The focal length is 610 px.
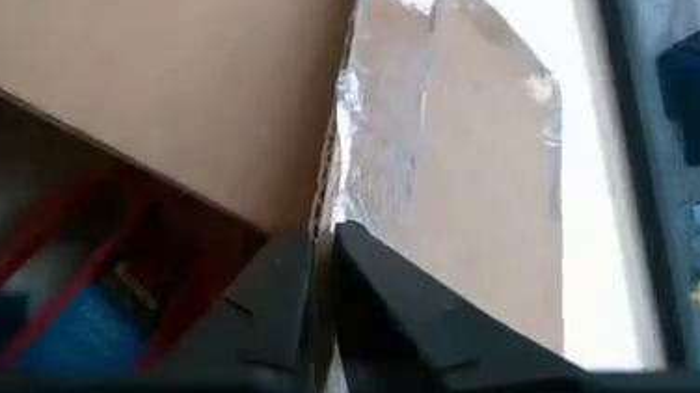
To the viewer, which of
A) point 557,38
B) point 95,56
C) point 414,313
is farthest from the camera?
point 557,38

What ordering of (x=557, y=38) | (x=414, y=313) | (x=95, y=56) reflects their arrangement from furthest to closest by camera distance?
(x=557, y=38) > (x=95, y=56) > (x=414, y=313)

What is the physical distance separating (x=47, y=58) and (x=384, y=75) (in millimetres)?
80

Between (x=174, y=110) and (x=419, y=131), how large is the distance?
2.49 inches

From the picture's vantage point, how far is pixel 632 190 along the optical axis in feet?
1.572

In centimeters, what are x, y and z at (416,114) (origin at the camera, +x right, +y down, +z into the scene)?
(1.6, -2.2, 16.0)

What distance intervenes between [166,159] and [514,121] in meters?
0.112

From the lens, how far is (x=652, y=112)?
18.99 inches

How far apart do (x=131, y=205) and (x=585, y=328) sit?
0.345 metres

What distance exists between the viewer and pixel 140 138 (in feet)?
0.431

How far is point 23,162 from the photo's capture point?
19.9 cm

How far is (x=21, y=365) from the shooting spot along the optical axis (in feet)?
0.491

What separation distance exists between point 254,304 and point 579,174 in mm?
401

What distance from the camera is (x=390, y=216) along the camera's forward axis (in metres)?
0.145

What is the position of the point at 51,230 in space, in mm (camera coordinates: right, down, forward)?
(-88, 10, 168)

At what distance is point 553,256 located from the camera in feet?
0.644

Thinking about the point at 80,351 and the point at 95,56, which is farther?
the point at 80,351

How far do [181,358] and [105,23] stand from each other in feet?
0.319

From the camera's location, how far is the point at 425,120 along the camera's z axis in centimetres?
16.2

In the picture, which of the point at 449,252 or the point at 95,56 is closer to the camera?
the point at 95,56

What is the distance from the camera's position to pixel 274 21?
6.17 inches

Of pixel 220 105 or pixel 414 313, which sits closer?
pixel 414 313

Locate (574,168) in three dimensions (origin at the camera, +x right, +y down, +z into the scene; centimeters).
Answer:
(14.9, -2.0, 43.2)
